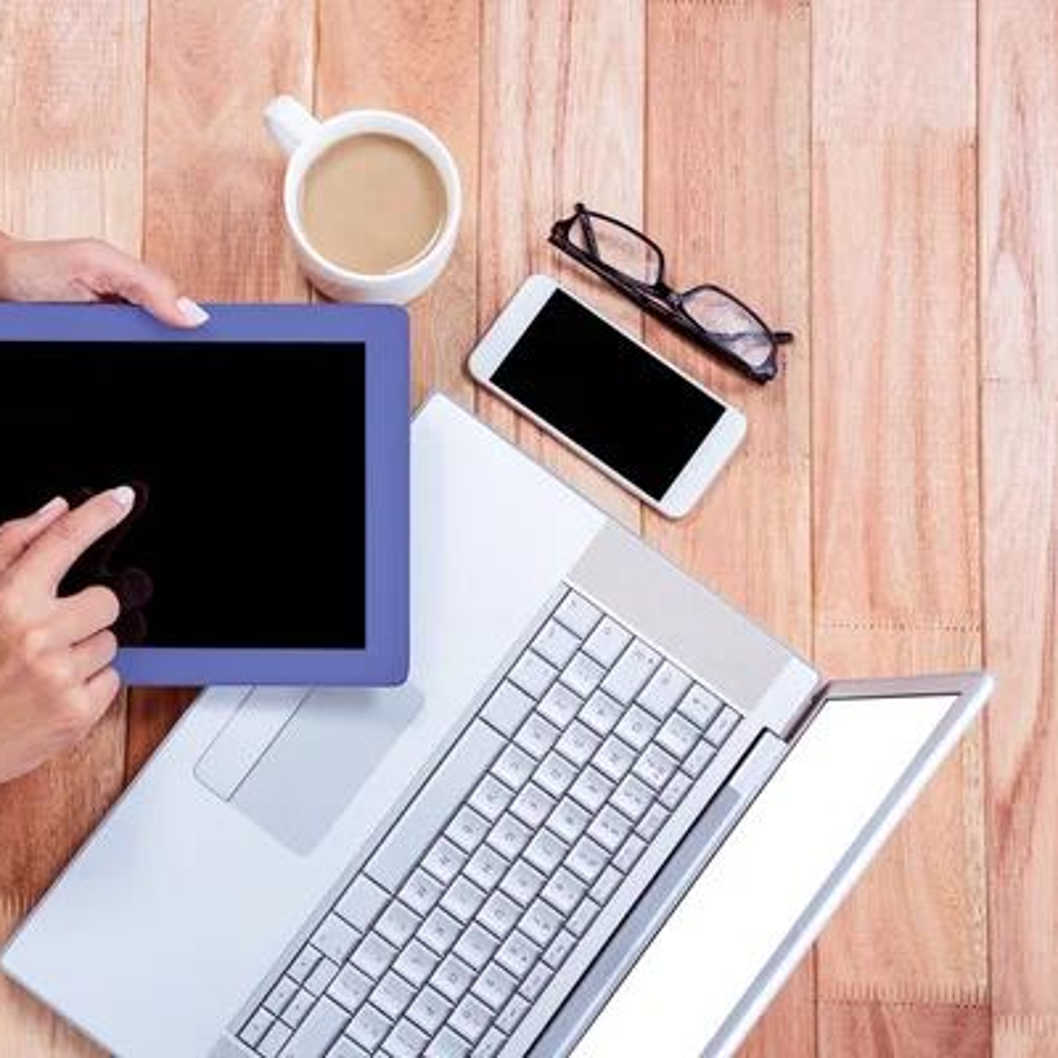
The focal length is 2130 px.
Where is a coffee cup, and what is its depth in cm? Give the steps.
Position in the image: (366, 202)
Edge pixels: (286, 96), (424, 289)
Apparent size = sqrt((424 - 286)**2 + (289 - 96)**2) = 237 px
Actual size ~ 11.7 cm
Depth = focal length * actual size / apparent size = 2130 * 11.7 / 237 = 105.2 cm
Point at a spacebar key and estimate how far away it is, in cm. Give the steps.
Position in the image: (435, 805)
Edge pixels: (376, 882), (493, 728)
Apparent size = sqrt((493 - 376)**2 + (882 - 728)**2) = 193 px
Actual size ~ 9.5 cm
Depth = focal length * actual size / apparent size = 2130 * 9.5 / 193 = 104.8 cm
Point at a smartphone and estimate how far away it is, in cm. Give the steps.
Position in the image: (607, 398)
Edge pixels: (495, 321), (715, 474)
Apparent size = sqrt((715 - 495)**2 + (474 - 321)**2) = 268 px
Actual size ~ 13.8 cm
Depth = focal length * actual size / apparent size = 2130 * 13.8 / 268 = 109.7 cm
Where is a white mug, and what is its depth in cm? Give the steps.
Position in the image: (310, 149)
Edge pixels: (286, 96), (416, 294)
Apparent size = sqrt((416 - 286)**2 + (294 - 96)**2) = 237 px
Actual size ~ 11.5 cm
Depth = focal length * actual size / apparent size = 2130 * 11.5 / 237 = 103.4 cm
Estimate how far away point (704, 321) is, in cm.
111.6
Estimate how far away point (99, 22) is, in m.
1.121
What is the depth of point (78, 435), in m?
1.006
